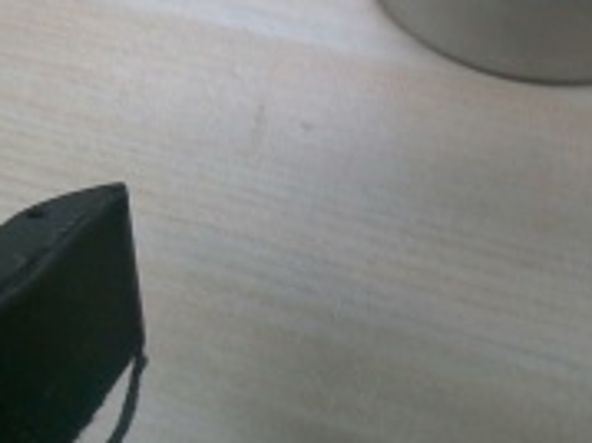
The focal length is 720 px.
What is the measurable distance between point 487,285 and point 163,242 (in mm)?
58

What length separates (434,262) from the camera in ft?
0.402

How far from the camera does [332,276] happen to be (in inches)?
4.95

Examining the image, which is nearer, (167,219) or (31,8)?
(167,219)

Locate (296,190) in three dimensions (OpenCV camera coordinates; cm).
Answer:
(0.1, -0.6, 13.4)

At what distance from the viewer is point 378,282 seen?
0.123m

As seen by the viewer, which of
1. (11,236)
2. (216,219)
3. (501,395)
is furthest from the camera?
(216,219)

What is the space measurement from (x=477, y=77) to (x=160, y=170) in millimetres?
63

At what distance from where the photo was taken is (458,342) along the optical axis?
0.381 feet

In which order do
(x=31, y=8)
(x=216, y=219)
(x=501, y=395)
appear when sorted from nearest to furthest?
(x=501, y=395)
(x=216, y=219)
(x=31, y=8)

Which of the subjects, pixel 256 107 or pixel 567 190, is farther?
pixel 256 107

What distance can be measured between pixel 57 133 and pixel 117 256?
0.076 m

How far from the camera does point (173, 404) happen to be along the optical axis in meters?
0.123

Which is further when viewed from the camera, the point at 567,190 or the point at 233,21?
the point at 233,21

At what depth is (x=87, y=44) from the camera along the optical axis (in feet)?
0.520

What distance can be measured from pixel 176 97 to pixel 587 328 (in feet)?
0.294

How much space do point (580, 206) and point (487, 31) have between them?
0.115 ft

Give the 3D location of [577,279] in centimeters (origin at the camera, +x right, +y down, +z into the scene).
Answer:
(4.7, 1.0, 11.6)

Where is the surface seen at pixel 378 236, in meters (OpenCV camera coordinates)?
(0.015, 0.003, 0.127)

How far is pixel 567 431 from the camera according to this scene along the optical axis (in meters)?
0.107

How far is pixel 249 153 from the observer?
0.139 meters

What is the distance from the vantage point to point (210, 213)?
13.6 cm

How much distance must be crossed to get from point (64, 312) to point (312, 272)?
5.8 centimetres
